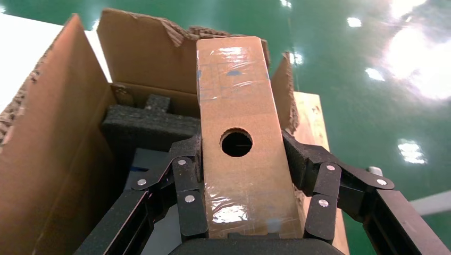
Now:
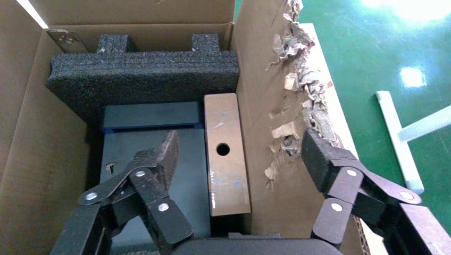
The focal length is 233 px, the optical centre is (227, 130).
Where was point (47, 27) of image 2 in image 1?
[111, 82]
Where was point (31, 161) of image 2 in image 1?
[75, 187]
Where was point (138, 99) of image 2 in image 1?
[165, 148]
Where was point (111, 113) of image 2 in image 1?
[141, 154]
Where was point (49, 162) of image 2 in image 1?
[85, 188]
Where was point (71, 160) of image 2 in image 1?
[98, 188]
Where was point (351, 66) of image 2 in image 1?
[348, 138]
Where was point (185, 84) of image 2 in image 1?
hidden
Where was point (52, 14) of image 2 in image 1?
[118, 73]
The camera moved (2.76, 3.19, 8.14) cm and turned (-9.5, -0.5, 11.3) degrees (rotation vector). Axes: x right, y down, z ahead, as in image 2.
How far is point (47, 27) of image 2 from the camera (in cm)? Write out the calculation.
In image 1: (111, 82)
Lens distortion: small
Without the rotation = (111, 82) rotated by (9.5, 0.5, -11.3) degrees = (98, 65)
Disparity in x = 98 - 47 = 51 px
Pixels from centre = 98 - 227 = -129 px
Depth = (focal length × move right - pixels from centre × move ahead) / disparity = (233 × 2.76 - (-129) × 8.14) / 51 = (643.08 - (-1050.06)) / 51 = 1693.14 / 51 = 33.2 cm
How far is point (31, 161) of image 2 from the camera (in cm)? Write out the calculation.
In image 1: (75, 187)
Lens distortion: small
Without the rotation = (75, 187) rotated by (9.5, 0.5, -11.3) degrees = (93, 174)
Disparity in x = 93 - 31 = 62 px
Pixels from centre = 93 - 227 = -134 px
Depth = (focal length × move right - pixels from centre × move ahead) / disparity = (233 × 2.76 - (-134) × 8.14) / 62 = (643.08 - (-1090.76)) / 62 = 1733.84 / 62 = 28.0 cm
